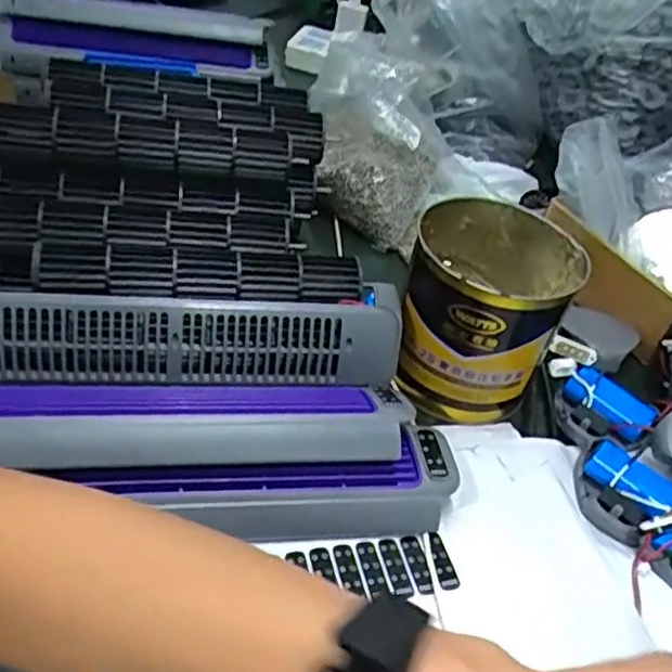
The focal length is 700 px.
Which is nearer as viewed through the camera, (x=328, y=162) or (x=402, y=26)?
(x=328, y=162)

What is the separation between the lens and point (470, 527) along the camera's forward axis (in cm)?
44.4

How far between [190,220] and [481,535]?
0.293 metres

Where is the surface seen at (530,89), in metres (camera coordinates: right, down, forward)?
(0.224, -0.284, 0.807)

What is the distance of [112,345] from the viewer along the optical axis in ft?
1.446

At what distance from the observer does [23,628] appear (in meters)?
0.231

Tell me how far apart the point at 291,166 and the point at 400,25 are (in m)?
0.346

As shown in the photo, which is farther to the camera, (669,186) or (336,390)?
(669,186)

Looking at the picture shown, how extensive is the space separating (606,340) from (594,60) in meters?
0.365

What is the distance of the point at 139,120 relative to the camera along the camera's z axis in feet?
1.717

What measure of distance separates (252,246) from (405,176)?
206 millimetres

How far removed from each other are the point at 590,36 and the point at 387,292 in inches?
17.47

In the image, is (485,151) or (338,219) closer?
(338,219)

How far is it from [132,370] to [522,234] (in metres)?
0.302

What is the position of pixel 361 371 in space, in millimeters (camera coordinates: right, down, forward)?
(17, 24, 480)

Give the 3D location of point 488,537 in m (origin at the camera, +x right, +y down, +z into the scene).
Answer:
(0.095, 0.125, 0.437)

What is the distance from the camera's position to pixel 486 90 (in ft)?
2.563

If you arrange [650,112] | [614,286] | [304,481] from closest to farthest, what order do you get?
[304,481], [614,286], [650,112]

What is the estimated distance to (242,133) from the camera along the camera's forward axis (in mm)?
540

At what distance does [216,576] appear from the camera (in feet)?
0.761

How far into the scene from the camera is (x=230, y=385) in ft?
1.523

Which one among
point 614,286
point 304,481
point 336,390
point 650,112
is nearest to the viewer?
point 304,481

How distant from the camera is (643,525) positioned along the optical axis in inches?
17.82
